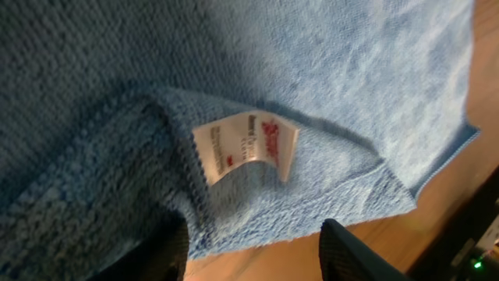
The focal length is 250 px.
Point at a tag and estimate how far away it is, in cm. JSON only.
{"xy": [250, 136], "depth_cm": 8.2}
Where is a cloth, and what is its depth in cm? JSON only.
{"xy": [127, 70], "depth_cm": 7.1}
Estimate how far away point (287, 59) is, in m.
0.10
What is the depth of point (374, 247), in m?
0.21
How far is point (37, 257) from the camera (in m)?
0.06
